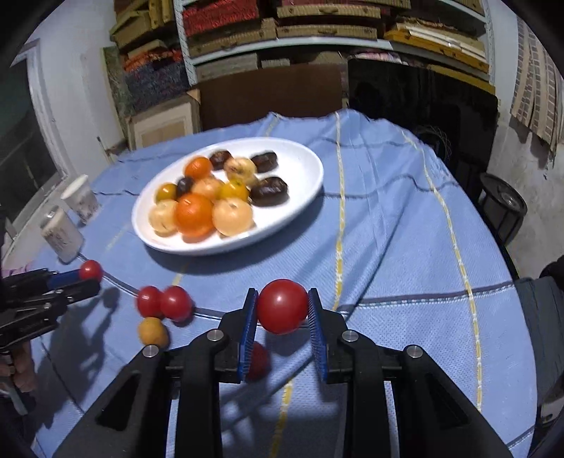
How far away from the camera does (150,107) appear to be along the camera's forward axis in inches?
43.41

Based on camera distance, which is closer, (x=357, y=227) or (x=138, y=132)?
(x=357, y=227)

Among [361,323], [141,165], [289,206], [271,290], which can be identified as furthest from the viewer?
[141,165]

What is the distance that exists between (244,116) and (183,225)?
114.9 cm

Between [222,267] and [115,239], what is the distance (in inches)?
8.09

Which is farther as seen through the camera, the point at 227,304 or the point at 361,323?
the point at 227,304

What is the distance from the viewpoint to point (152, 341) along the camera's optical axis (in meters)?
0.14

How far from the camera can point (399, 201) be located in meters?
0.21

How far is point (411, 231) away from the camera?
203 mm

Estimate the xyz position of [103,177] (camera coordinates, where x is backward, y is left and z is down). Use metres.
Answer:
(-0.465, 0.541, -0.188)

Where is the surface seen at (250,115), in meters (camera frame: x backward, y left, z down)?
(-1.102, 0.193, -0.723)

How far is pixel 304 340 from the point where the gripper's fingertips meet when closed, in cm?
4.4

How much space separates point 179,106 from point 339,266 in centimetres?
139.0

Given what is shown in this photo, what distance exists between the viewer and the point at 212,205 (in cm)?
21.7

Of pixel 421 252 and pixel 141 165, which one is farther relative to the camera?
pixel 141 165

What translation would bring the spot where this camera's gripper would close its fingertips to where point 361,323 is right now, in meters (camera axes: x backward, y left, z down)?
(-0.022, -0.060, 0.028)

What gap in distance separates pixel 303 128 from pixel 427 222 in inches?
13.63

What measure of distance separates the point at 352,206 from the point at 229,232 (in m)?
0.14

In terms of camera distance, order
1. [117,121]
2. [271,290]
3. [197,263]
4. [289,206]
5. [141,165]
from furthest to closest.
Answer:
[117,121] > [141,165] > [289,206] > [197,263] > [271,290]

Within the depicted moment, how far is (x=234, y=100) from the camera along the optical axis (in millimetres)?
1046

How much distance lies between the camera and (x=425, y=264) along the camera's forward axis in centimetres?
17.4

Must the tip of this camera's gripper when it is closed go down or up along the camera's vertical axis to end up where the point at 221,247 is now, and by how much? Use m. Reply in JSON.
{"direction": "up", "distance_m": 0.030}

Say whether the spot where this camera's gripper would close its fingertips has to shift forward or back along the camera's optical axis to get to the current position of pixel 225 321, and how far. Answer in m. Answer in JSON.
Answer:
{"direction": "back", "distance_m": 0.043}

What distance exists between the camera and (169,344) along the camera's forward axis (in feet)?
0.51

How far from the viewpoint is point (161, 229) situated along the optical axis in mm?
220

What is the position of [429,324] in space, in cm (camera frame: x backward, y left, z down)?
(-13.7, -11.8, 6.8)

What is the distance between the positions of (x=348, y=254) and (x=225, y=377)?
0.493 ft
